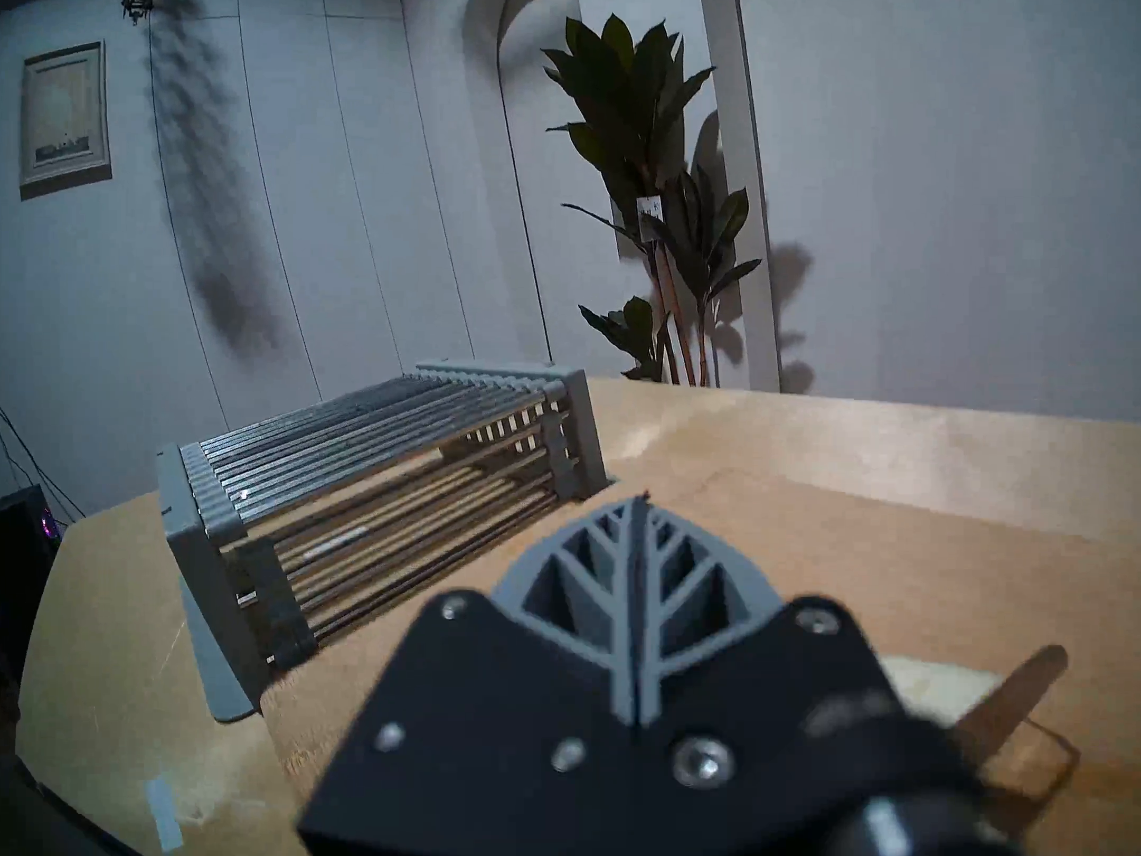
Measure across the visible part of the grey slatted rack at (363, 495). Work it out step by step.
Actual size ≈ 22.5 cm
Edge pixels: (186, 585), (600, 451)
Size in pixels = √((600 − 186)² + (585 − 451)²) = 435 px
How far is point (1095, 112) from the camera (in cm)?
89.6
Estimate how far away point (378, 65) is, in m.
2.29
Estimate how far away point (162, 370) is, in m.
1.75
